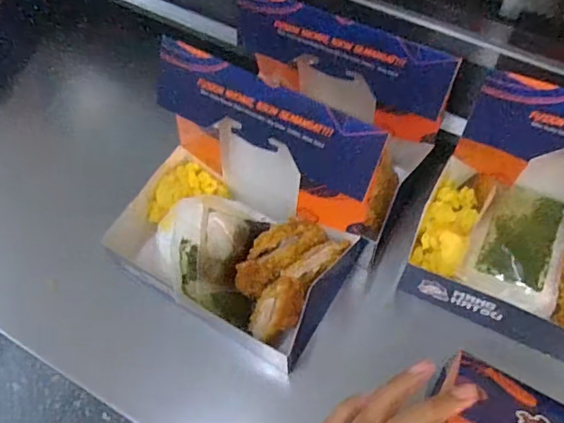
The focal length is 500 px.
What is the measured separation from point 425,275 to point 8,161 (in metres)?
0.61

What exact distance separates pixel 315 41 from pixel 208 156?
0.13 m

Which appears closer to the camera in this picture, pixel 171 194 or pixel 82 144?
pixel 171 194

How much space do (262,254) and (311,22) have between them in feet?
0.59

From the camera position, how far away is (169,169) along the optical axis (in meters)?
0.45

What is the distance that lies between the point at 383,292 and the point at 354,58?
0.21 meters

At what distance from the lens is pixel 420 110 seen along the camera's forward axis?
35.8cm

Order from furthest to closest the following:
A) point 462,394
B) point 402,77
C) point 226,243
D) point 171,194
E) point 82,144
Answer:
point 82,144 > point 171,194 > point 226,243 > point 402,77 > point 462,394

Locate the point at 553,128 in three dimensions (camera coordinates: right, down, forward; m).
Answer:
(0.178, -0.054, 0.327)

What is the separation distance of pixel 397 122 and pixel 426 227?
3.59 inches

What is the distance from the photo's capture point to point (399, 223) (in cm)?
44.3

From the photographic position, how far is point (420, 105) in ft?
1.17

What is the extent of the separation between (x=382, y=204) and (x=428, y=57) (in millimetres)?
129

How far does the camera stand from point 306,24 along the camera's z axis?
371 mm

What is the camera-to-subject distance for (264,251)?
0.40 meters

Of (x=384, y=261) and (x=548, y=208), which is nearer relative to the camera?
(x=548, y=208)

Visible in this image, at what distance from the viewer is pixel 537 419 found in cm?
29.4

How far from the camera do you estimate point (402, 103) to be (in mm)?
363

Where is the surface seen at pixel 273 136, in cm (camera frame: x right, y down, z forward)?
(-0.6, -5.2, 34.5)

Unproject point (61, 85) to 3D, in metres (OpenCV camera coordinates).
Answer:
(-0.330, -0.188, 0.746)

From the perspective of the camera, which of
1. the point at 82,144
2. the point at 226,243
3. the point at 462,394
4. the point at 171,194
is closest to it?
the point at 462,394

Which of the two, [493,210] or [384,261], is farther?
[384,261]

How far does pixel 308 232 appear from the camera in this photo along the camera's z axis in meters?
0.41
